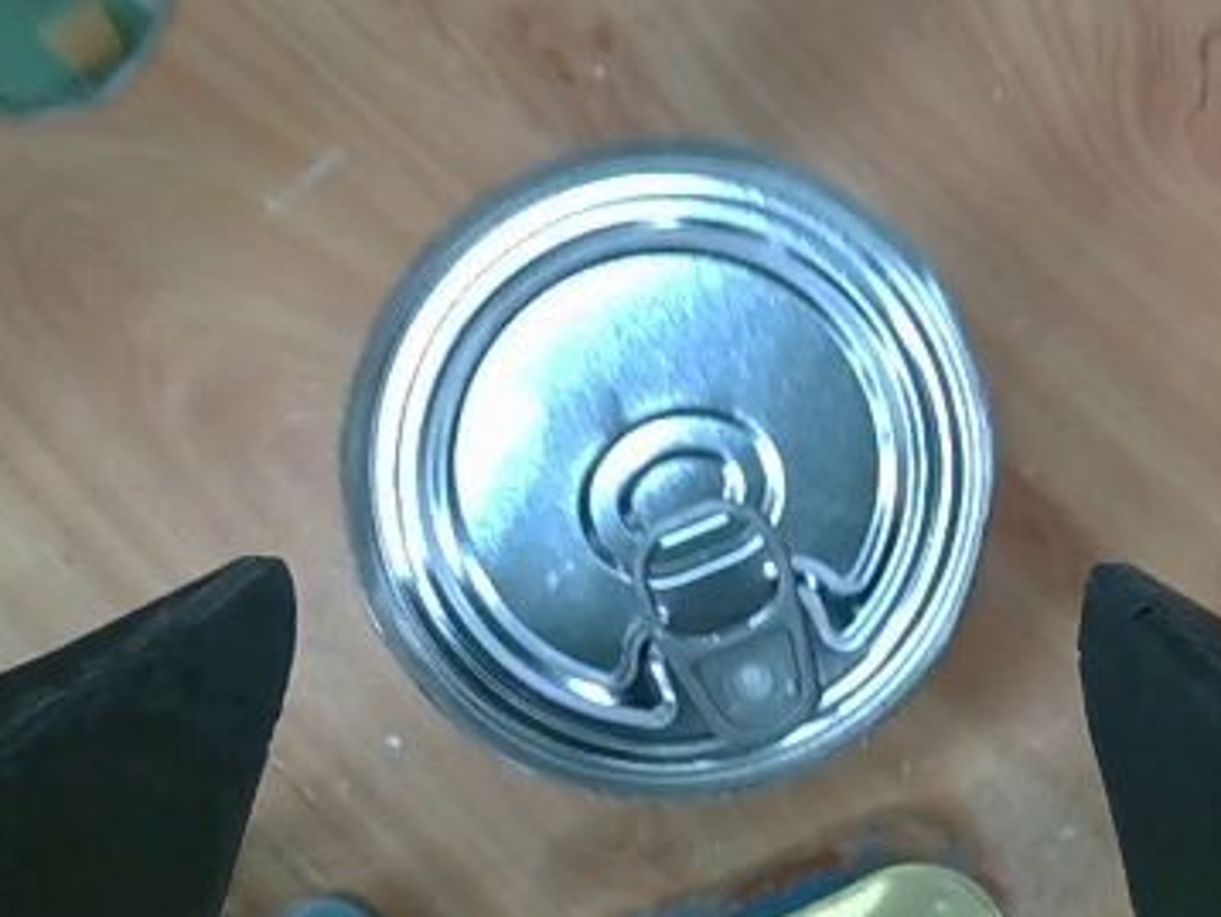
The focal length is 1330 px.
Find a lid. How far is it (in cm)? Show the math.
Location: (666, 424)
Endpoints: (668, 144), (668, 792)
Apparent size = 792 − 144 = 648 px
Actual size ≈ 8.5 cm
Distance from the camera = focal length × actual size / apparent size = 1330 × 8.5 / 648 = 17.4 cm
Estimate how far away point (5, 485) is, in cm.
29.3
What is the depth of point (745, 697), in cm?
17.2
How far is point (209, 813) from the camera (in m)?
0.13
